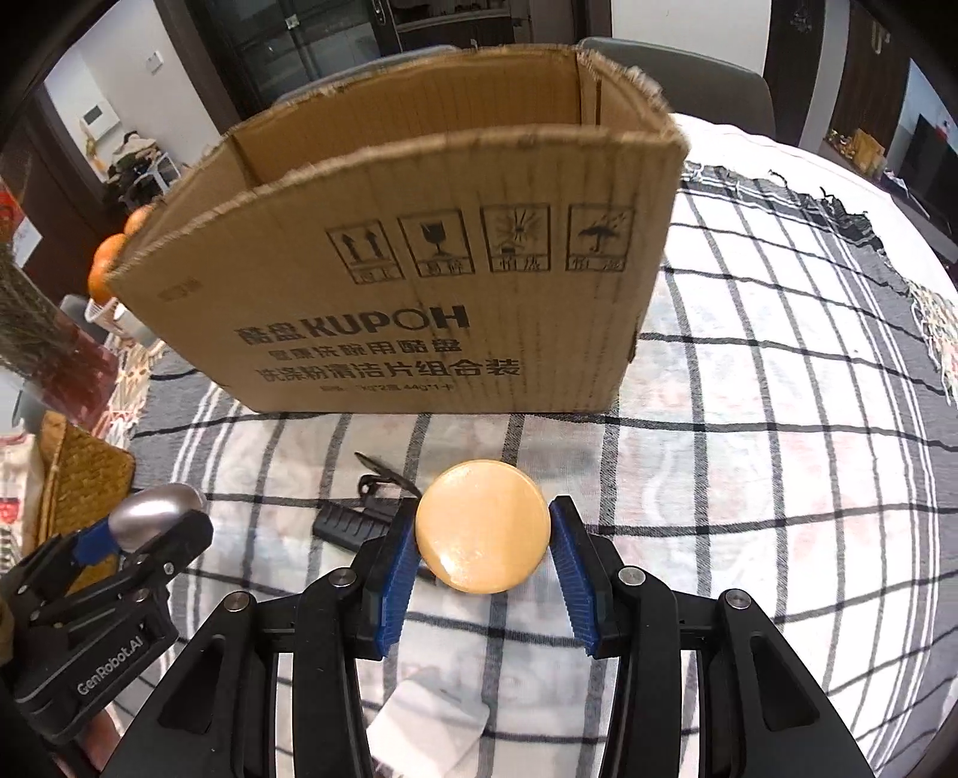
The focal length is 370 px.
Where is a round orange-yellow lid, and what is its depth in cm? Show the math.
Position in the image: (484, 514)
Endpoints: (415, 526), (549, 526)
Size in pixels = 549 - 415 = 134 px
True size ≈ 3.8 cm
Distance = focal length * true size / size in pixels = 370 * 3.8 / 134 = 10.5 cm
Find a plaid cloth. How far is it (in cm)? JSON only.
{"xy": [776, 447], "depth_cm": 16.7}
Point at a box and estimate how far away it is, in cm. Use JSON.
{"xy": [443, 233], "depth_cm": 8.7}
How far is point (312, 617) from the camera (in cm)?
5.9
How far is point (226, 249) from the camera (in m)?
0.086
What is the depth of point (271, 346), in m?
0.140
